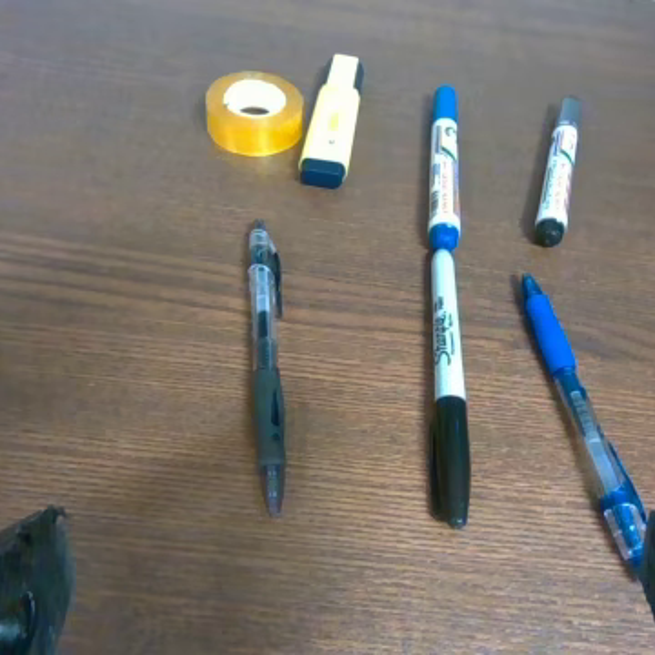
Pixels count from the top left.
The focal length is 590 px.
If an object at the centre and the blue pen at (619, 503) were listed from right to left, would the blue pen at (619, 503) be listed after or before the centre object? Before
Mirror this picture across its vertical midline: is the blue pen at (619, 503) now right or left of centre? Left
